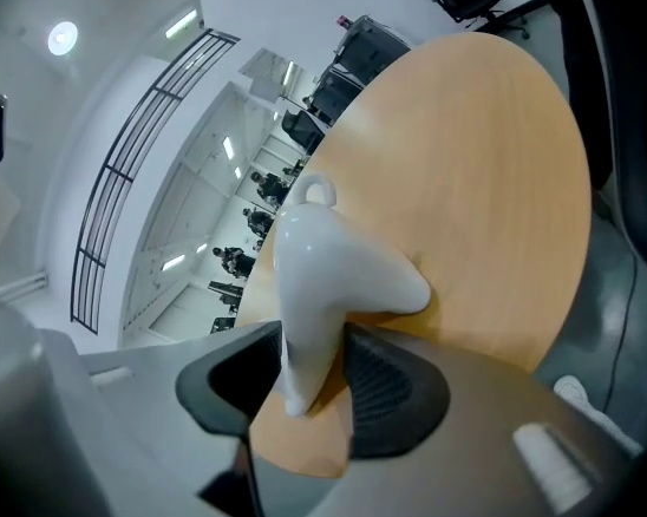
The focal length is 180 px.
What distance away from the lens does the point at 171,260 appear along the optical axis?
3.17 metres

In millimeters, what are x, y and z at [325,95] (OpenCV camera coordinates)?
(34, -1852, 1554)

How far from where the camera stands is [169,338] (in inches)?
124.46

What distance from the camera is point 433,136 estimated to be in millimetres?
117

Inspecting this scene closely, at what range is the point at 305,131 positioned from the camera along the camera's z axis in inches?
60.52

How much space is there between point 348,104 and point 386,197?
2.23 meters

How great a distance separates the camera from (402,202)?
0.439ft

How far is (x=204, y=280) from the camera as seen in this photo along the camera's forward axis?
15.988ft

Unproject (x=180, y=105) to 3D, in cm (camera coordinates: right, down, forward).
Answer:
(-186.2, -192.9, 141.2)

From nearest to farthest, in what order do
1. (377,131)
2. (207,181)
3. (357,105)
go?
(377,131) → (357,105) → (207,181)

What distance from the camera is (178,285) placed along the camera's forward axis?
4.14 metres

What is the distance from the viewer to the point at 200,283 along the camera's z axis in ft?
16.03

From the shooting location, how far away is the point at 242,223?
4856mm

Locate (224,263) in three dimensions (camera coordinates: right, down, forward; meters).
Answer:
(-1.801, 0.124, 3.023)

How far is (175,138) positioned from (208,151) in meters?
1.00

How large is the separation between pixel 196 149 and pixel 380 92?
3.09 metres

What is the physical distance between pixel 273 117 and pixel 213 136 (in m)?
2.43

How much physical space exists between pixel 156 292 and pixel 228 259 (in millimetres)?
2129

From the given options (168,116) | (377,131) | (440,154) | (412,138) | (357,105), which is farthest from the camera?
(168,116)

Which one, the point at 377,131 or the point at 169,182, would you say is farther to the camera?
the point at 169,182

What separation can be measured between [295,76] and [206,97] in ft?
9.32

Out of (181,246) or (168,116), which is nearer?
(168,116)
